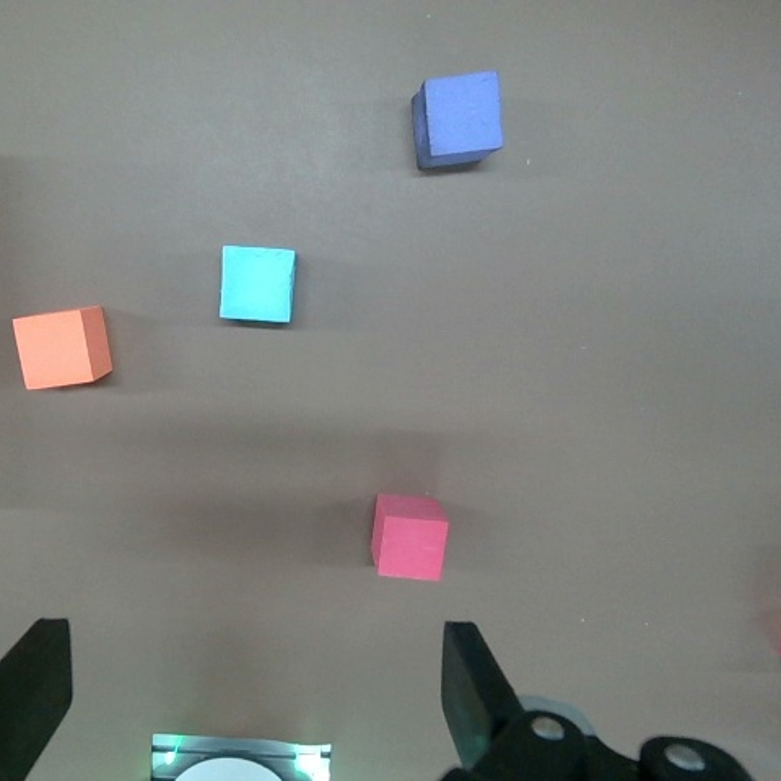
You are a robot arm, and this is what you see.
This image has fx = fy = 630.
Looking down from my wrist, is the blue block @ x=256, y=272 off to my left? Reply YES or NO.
YES

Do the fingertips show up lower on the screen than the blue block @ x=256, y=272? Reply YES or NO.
YES

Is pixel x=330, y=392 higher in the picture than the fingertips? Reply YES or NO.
YES

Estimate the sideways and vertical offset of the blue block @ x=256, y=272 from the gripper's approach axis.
left: 0.03 metres, up: 0.13 metres

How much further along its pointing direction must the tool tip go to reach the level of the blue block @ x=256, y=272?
0.37 metres

